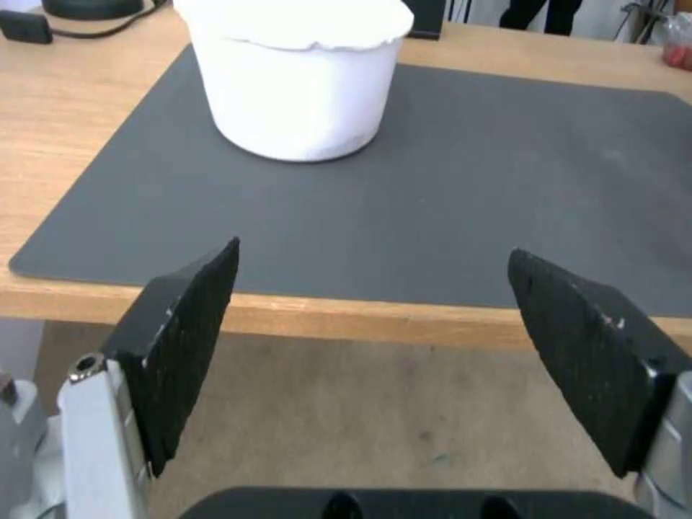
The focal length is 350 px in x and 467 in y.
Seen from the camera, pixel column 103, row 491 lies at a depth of 6 centimeters.
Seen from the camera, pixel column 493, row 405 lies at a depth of 105 centimeters.
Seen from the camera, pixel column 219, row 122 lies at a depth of 34 centimeters.
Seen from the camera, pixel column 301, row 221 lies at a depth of 29 centimeters.
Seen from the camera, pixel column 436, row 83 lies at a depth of 50 centimeters.
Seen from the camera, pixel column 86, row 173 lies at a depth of 30 centimeters.
